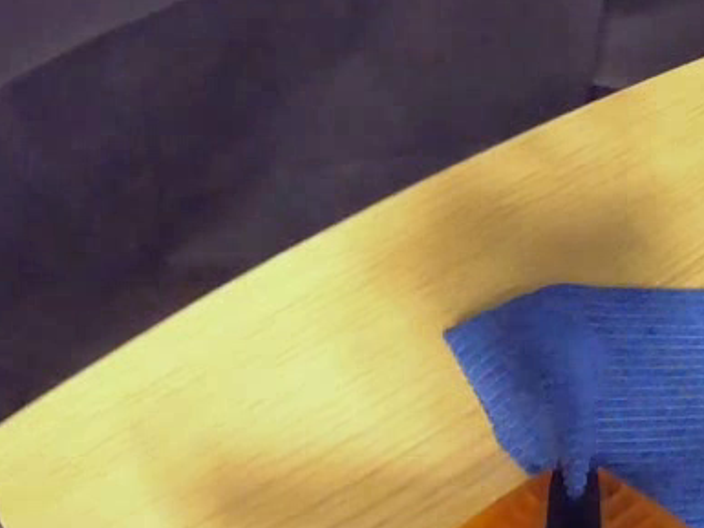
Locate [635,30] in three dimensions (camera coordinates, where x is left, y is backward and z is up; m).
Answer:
(-0.292, -0.547, 0.304)

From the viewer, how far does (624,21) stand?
542 mm

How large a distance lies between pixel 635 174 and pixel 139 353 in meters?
0.179

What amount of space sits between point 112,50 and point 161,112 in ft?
0.253

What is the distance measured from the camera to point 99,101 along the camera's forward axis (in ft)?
1.297

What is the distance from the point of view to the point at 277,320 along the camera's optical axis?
0.178 m

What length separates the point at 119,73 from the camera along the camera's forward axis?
1.264ft

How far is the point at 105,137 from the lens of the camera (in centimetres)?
42.4

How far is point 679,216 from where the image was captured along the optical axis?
169 millimetres

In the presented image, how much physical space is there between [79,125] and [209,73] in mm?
109

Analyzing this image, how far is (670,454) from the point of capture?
5.27 inches

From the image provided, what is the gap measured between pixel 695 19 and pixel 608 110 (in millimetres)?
482

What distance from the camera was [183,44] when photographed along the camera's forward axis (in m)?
0.390

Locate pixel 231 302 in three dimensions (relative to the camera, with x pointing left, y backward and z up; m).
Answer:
(0.039, -0.184, -0.013)

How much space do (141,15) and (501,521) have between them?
39.6 cm

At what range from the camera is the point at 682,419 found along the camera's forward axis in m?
0.137

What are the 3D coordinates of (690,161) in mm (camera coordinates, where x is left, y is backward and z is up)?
(-116, -177, 43)
